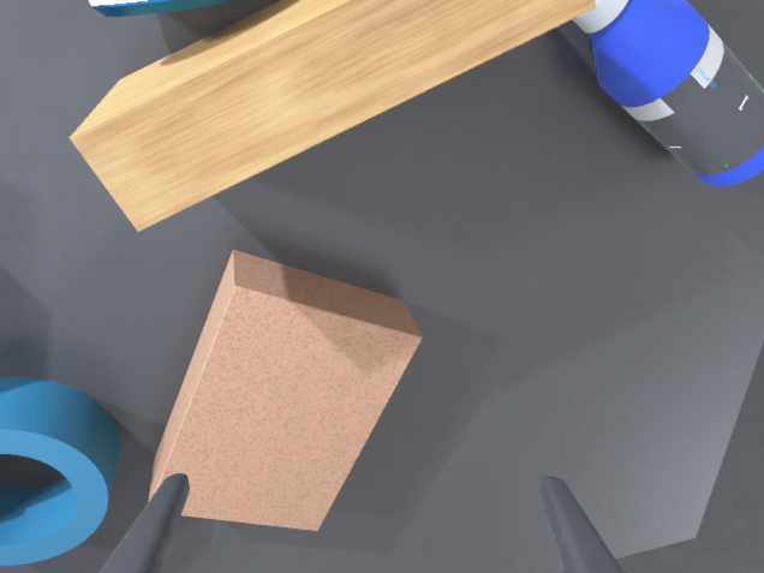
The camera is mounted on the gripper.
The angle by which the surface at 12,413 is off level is 90 degrees.
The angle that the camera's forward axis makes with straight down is 32 degrees.
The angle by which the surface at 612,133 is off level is 0 degrees.
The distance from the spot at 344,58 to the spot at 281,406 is 8.9 inches.
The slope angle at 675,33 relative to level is 32 degrees.
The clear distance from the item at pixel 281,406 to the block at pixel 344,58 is 2.8 inches.
